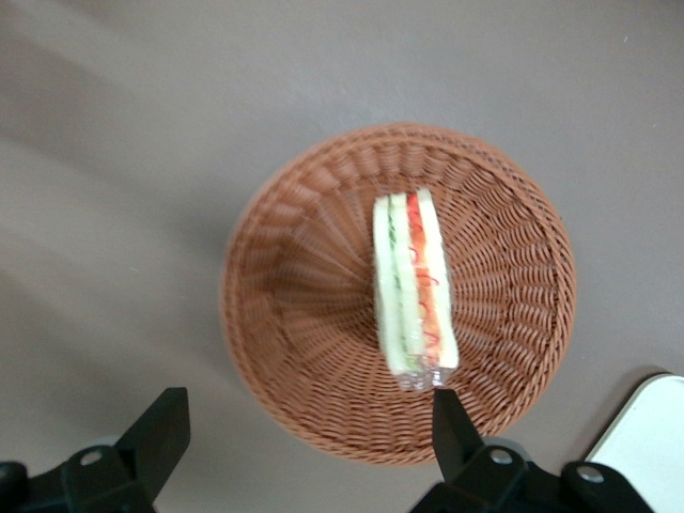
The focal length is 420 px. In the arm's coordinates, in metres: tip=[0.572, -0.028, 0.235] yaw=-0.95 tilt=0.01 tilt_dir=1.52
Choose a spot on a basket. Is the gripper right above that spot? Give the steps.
Basket: pixel (321, 289)
Going straight down, the gripper lands at: (332, 280)
Offset right in the picture ≈ -0.011 m
Offset up in the picture ≈ -0.008 m
Picture right, in the arm's axes = (cos(yaw), sin(yaw)) = (cos(-0.95), sin(-0.95)) = (0.582, -0.813)
Picture up, in the arm's axes = (-sin(yaw), cos(yaw)) = (0.813, 0.582)
Move = offset right × picture right + offset up × picture up = -0.011 × (0.582, -0.813) + (-0.008) × (0.813, 0.582) = (-0.013, 0.004) m
New position = tip + move = (0.572, -0.028) + (-0.013, 0.004) = (0.559, -0.024) m
Distance to move = √((-0.013)² + 0.004²) = 0.014 m
Lined up (within 0.02 m)? 0.014 < 0.02, so yes
